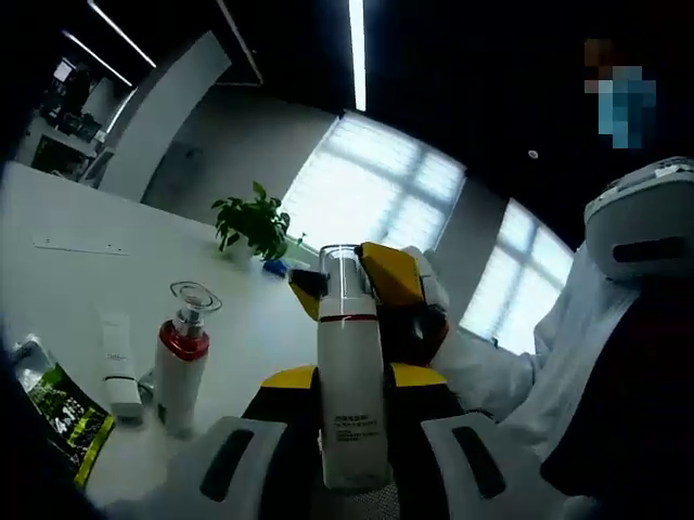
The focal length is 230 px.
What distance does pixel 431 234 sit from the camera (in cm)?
248.1

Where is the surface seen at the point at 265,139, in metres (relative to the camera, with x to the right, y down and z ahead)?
(-1.119, -1.569, 2.530)

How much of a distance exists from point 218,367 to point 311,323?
1.525ft

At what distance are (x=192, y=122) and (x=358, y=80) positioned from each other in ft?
9.145

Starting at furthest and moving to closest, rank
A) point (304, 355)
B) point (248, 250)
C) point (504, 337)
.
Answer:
point (504, 337), point (248, 250), point (304, 355)

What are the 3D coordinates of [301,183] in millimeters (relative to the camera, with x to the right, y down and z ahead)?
(-579, -897, 2543)

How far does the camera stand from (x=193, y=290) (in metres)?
0.146

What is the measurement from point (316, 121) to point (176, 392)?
3104mm

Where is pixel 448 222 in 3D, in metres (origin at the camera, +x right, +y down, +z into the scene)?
(1.115, -0.433, 2.454)

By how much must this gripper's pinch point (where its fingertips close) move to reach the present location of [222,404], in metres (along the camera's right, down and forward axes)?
(-0.164, 0.137, 0.095)

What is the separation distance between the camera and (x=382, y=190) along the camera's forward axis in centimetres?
251.8

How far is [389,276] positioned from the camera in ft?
0.359

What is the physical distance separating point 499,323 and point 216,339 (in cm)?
294.7

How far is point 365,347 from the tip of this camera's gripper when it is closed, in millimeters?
34

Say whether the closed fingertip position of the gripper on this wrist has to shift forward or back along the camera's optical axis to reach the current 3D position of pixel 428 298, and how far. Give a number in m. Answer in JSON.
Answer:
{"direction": "forward", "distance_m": 0.023}

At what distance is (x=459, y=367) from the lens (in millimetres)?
217

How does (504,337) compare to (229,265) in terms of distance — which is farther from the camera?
(504,337)

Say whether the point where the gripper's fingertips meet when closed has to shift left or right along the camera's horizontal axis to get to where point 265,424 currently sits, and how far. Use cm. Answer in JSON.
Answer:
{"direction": "left", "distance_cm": 2.5}

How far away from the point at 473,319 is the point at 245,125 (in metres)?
3.885

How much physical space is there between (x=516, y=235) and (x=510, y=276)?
0.544 metres

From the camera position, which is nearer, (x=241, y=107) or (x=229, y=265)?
(x=229, y=265)

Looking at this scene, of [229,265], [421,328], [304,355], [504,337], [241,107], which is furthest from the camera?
[241,107]

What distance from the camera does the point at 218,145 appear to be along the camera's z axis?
2.511 meters

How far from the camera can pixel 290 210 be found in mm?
2528

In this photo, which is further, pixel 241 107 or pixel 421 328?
pixel 241 107

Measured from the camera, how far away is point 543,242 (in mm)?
2334

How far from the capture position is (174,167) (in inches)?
97.27
